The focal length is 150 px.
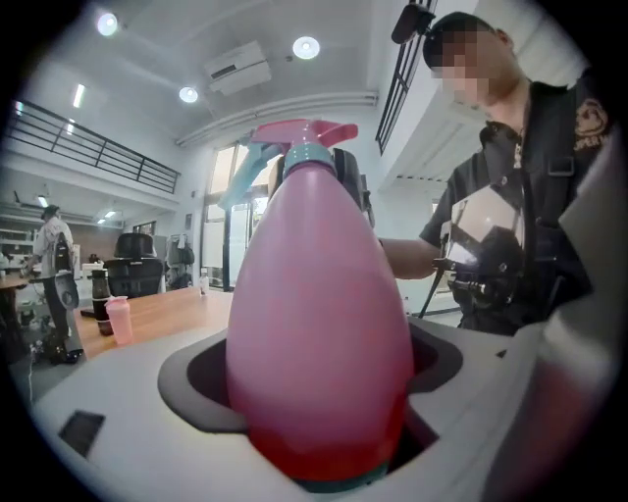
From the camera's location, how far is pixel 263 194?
111.79 inches

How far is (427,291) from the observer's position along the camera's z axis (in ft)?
7.45
